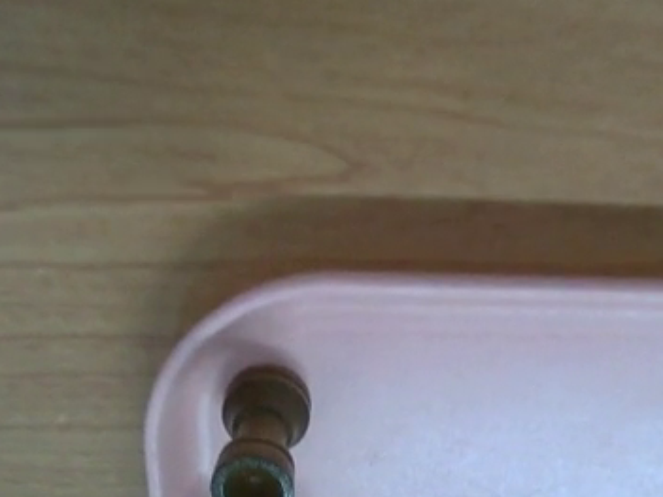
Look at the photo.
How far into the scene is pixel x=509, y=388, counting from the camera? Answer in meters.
0.145 m from the camera.
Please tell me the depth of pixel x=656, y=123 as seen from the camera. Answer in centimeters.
Depth: 13.3 cm.
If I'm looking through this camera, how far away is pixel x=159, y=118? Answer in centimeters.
13.3 cm or so.
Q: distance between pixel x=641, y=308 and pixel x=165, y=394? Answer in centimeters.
My estimate is 9.1 cm.
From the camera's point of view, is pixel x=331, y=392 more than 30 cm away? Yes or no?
No.
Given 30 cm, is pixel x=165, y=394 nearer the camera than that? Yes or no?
Yes.
